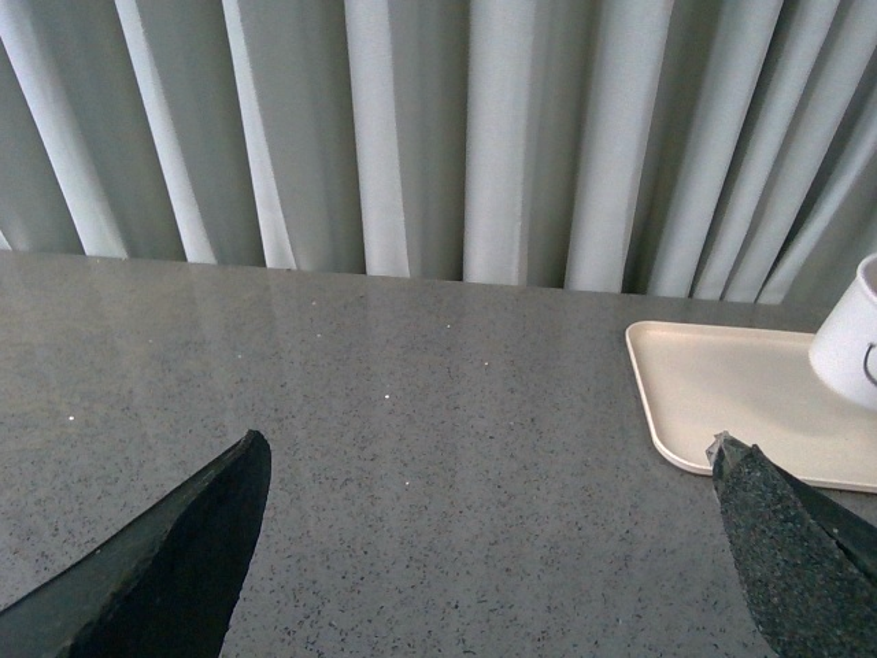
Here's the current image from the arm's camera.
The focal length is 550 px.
Query: Relative to the hand, does the mug fall on the left or right? Tell me briefly.
Result: Right!
Query: If the hand keeps moving straight where it points, how far until the fingertips are level with the mug? Tell me briefly.
Result: 10 inches.
